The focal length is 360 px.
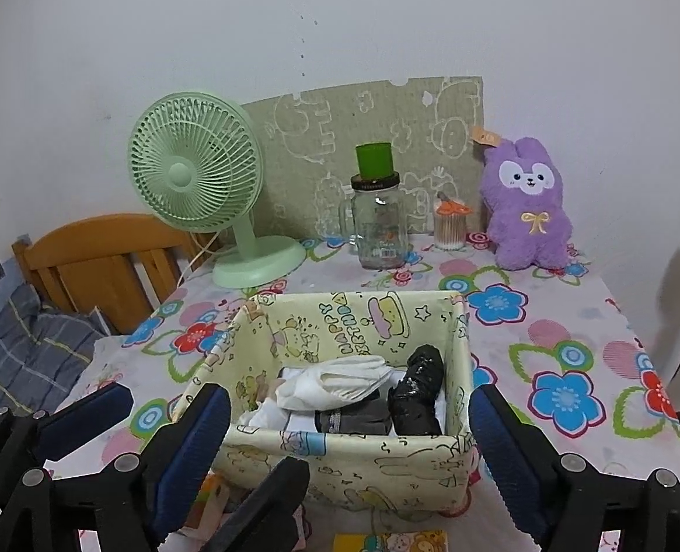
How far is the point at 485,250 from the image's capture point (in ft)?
1.842

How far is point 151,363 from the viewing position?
1.417ft

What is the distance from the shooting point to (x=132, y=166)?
1.532ft

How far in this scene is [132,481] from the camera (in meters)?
0.064

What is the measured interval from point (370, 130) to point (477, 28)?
0.270m

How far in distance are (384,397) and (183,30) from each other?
73.9cm

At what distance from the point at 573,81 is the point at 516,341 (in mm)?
468

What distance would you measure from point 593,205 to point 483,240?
0.243 metres

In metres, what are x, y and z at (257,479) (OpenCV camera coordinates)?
(-0.062, 0.149, 0.229)

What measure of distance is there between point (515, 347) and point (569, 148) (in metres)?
0.409

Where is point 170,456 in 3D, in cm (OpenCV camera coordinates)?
(-4.3, 4.5, 7.5)

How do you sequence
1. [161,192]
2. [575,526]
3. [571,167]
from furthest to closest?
1. [571,167]
2. [161,192]
3. [575,526]

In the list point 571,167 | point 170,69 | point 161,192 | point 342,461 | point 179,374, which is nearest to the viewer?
point 342,461

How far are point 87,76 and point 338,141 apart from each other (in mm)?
670

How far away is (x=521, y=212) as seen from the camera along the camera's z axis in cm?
47.4

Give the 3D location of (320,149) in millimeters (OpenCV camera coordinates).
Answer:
(-37, -233, 631)

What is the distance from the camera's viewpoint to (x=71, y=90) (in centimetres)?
64.2

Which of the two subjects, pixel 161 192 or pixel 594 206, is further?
pixel 594 206

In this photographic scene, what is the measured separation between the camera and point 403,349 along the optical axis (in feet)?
1.055

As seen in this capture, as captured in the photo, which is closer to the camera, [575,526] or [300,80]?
[575,526]

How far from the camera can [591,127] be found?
484 mm

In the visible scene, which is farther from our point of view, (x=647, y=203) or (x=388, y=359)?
(x=647, y=203)

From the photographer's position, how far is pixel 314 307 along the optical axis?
325mm
